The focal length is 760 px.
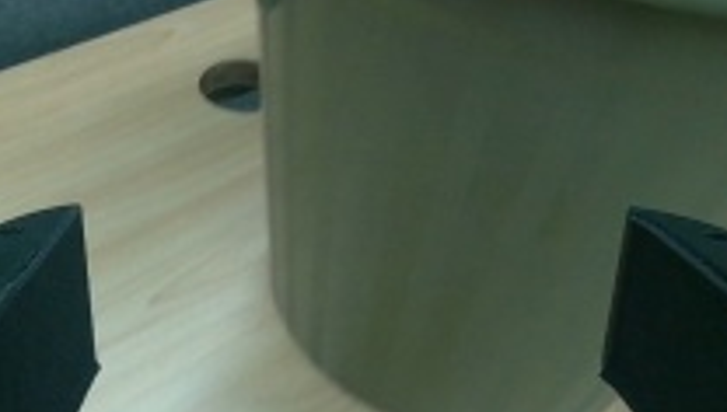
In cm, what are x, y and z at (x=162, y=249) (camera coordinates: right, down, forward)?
(-8.8, 1.9, 32.4)

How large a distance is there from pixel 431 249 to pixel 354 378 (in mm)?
88

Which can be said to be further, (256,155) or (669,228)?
(256,155)

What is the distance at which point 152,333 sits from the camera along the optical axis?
292 millimetres

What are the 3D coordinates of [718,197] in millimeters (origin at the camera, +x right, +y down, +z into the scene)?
(81, -2, 184)

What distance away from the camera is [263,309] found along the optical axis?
309 millimetres

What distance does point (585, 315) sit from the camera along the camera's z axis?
218 mm

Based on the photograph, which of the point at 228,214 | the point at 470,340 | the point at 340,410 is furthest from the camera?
the point at 228,214

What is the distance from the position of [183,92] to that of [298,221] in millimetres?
195

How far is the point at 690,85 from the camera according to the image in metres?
0.154

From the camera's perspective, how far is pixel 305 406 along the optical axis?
27.9 centimetres

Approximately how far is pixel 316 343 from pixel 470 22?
0.159 meters

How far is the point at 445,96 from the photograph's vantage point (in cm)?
16.9

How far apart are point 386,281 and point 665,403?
0.133m

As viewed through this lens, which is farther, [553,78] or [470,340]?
[470,340]

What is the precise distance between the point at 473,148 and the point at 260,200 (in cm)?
19.3

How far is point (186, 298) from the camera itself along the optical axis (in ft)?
1.008

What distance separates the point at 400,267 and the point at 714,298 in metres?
0.133

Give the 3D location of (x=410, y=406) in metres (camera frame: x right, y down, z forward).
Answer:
(0.016, 0.072, 0.270)

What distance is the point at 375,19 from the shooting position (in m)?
0.165

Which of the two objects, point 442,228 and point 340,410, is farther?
point 340,410

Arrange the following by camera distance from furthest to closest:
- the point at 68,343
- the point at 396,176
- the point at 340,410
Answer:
the point at 340,410 > the point at 396,176 > the point at 68,343

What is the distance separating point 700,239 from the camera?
0.315 ft
